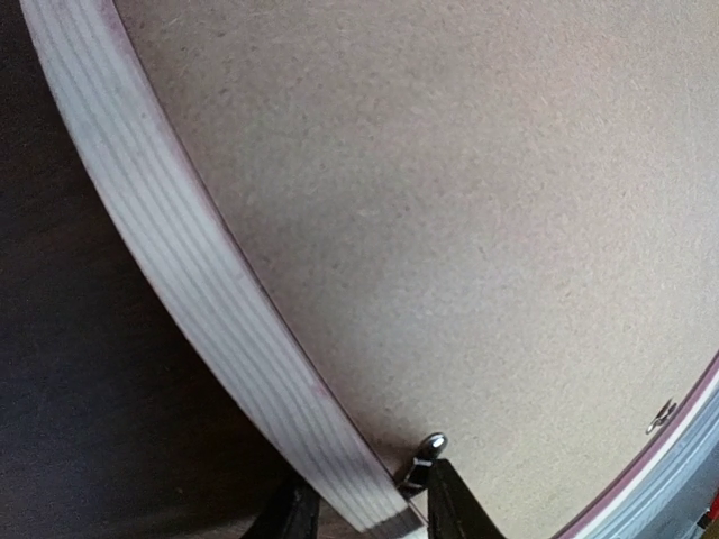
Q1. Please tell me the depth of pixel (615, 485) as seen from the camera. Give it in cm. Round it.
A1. 16 cm

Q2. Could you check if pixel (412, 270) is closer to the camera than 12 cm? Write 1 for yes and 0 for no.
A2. 1

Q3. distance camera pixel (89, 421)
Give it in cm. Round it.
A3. 7 cm

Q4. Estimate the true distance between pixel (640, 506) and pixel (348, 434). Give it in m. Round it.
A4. 0.29 m

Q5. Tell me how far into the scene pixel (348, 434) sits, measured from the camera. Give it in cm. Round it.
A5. 8 cm

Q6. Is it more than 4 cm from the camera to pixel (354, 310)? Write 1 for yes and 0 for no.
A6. 1

